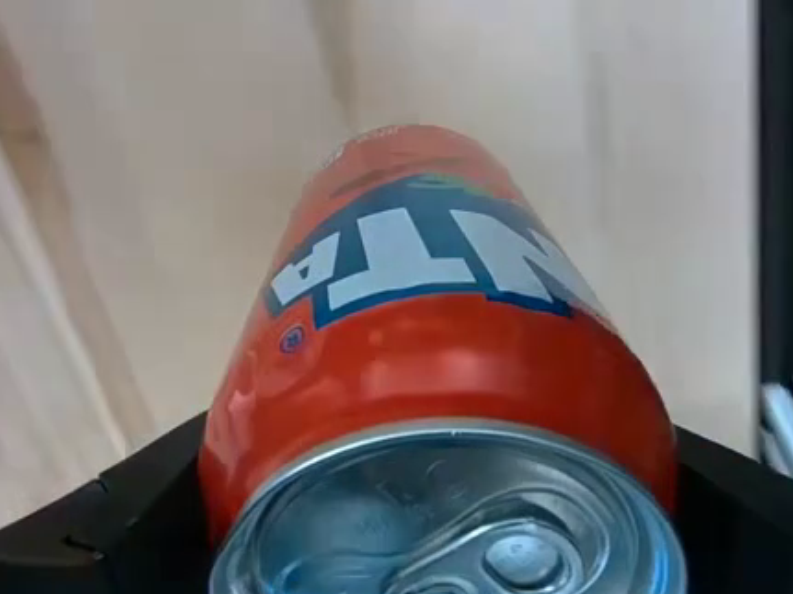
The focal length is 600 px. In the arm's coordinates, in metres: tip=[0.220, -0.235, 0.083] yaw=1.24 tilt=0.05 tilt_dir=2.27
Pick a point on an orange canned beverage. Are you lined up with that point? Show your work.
Orange canned beverage: at (444, 342)
Going straight down, the gripper lands at: (419, 432)
Offset right in the image ~ -0.002 m
Offset up in the image ~ 0.029 m
Image right, in the arm's axes = (cos(yaw), sin(yaw)) = (cos(1.24), sin(1.24)) = (0.325, 0.946)
Image up, in the arm's axes = (-sin(yaw), cos(yaw)) = (-0.946, 0.325)
Move = offset right * image right + offset up * image up = -0.002 * (0.325, 0.946) + 0.029 * (-0.946, 0.325) = (-0.028, 0.008) m
New position = tip + move = (0.220, -0.235) + (-0.028, 0.008) = (0.192, -0.227) m
Length of the move = sqrt((-0.028)**2 + 0.008**2) = 0.029 m
Lined up (within 0.02 m)? 0.029 >= 0.02, so no
